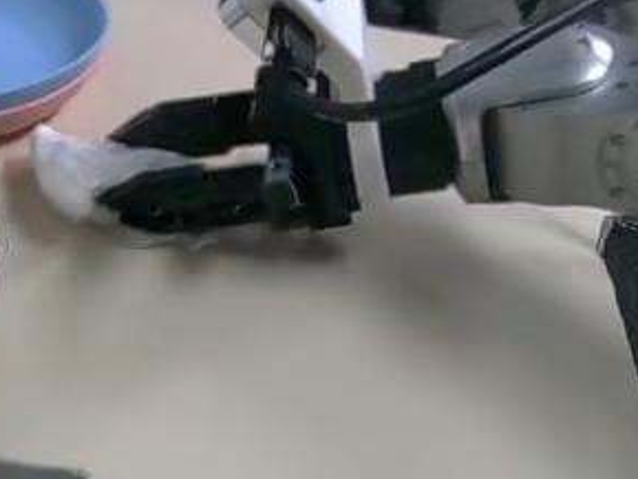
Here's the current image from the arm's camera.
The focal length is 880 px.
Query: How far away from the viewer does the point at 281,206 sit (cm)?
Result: 32.0 centimeters.
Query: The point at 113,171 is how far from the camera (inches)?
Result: 13.3 inches.
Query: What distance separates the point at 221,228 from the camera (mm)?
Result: 340 millimeters.
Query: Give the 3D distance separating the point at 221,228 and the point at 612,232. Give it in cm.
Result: 24.4 centimeters.
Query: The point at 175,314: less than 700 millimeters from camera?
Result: Yep.
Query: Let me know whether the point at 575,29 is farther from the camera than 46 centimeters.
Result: Nope.
